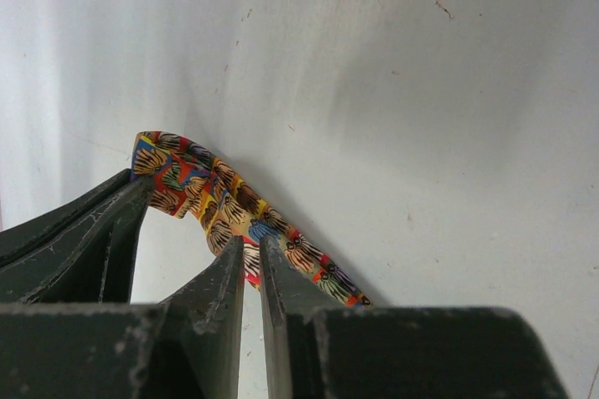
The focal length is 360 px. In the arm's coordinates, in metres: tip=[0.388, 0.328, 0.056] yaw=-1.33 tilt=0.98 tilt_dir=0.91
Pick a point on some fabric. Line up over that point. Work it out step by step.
Fabric: at (200, 187)
Going straight down, the gripper lands at: (312, 222)
Error right in the image ≈ -0.066 m
Error up in the image ≈ 0.014 m
Image right, in the arm's axes = (cos(yaw), sin(yaw)) = (cos(-1.33), sin(-1.33)) = (0.238, -0.971)
Image up, in the arm's axes = (-sin(yaw), cos(yaw)) = (0.971, 0.238)
Move = error right × image right + error up × image up = -0.066 × (0.238, -0.971) + 0.014 × (0.971, 0.238) = (-0.002, 0.067) m
New position = tip + move = (0.388, 0.328) + (-0.002, 0.067) = (0.386, 0.395) m
Distance to move = √((-0.002)² + 0.067²) = 0.067 m
Lined up before moving (within 0.02 m)? 0.067 ≥ 0.02, so no
